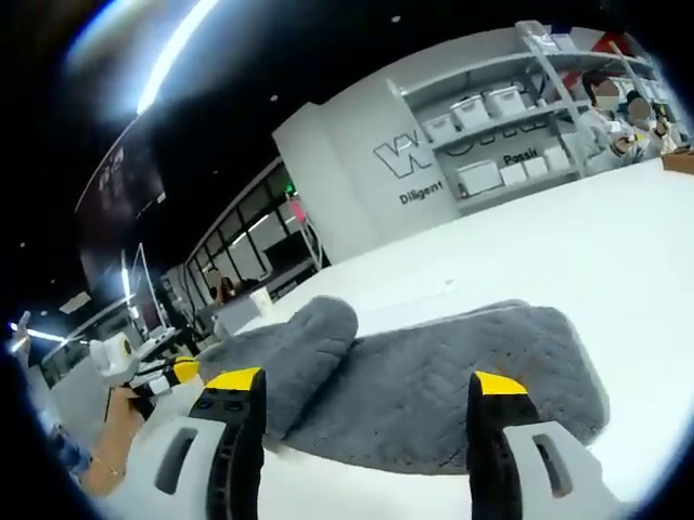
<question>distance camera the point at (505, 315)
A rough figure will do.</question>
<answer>19 centimeters</answer>
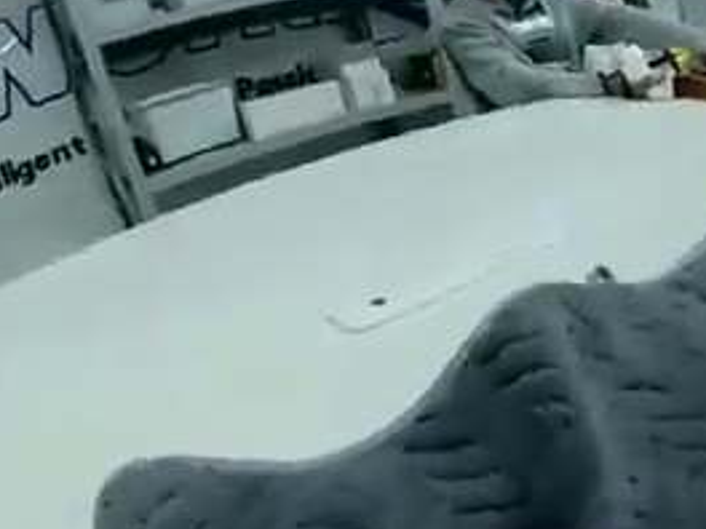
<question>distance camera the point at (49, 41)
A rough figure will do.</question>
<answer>211 centimeters</answer>
